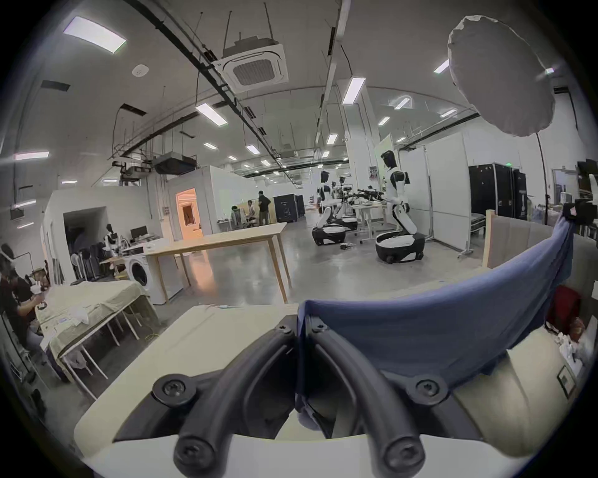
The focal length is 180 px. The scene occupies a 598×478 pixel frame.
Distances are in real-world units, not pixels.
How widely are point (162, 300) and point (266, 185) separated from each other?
6.944m

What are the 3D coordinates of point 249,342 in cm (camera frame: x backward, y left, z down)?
(-64.0, 20.8, 43.0)

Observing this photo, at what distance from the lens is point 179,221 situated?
637.0cm

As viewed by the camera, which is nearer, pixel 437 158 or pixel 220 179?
pixel 437 158

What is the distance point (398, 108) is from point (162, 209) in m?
10.791

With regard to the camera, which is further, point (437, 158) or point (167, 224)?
point (167, 224)

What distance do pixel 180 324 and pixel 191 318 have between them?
0.079 meters

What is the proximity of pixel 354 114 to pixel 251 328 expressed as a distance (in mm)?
6448

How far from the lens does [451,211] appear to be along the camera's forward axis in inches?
83.13

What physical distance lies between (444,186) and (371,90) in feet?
17.565

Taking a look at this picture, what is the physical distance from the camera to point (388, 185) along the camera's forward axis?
2.148 metres

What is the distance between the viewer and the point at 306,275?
2474 mm

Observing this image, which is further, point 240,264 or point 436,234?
point 240,264

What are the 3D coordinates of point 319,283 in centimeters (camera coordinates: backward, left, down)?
(-215.3, -25.5, 55.6)

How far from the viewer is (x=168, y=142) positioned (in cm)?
542.5

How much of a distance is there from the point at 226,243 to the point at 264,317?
101.1cm

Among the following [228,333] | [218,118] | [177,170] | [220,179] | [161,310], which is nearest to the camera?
[228,333]

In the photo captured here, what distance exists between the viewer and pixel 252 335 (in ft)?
2.233

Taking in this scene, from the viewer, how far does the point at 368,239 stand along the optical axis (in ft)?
11.696

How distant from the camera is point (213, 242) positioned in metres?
1.634

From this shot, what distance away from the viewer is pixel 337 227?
11.886 ft

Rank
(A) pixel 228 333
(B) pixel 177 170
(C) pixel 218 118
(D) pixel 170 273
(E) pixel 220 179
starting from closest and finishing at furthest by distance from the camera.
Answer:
(A) pixel 228 333 → (D) pixel 170 273 → (C) pixel 218 118 → (B) pixel 177 170 → (E) pixel 220 179

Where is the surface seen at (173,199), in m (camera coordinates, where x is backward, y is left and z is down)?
(-6.193, 5.364, -1.712)
